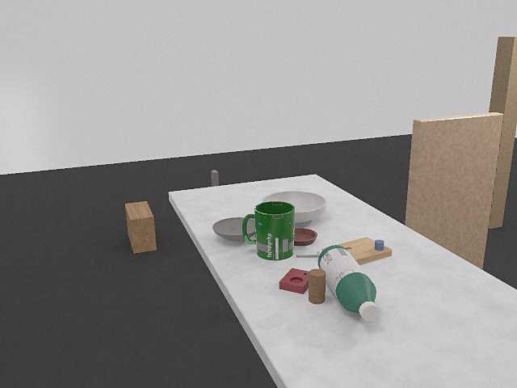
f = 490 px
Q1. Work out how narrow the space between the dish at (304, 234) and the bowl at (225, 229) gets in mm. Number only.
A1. 56

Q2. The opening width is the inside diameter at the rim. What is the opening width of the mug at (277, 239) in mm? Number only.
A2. 83

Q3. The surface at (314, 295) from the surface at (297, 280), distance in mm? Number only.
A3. 76

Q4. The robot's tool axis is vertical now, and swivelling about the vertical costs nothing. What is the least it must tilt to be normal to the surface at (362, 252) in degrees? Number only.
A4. 0

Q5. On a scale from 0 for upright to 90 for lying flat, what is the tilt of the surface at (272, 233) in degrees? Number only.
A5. 1

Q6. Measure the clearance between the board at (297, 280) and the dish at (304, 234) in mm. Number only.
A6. 137

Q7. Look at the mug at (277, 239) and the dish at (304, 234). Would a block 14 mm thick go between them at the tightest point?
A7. no

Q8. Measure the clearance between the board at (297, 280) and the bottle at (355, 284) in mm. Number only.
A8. 11

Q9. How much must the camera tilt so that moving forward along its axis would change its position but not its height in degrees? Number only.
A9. 18

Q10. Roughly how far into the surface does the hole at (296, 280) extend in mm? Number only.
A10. 6

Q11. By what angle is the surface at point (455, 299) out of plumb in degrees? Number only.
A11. 90

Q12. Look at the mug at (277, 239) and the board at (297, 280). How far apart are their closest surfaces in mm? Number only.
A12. 71

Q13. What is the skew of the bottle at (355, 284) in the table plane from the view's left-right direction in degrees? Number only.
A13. 81

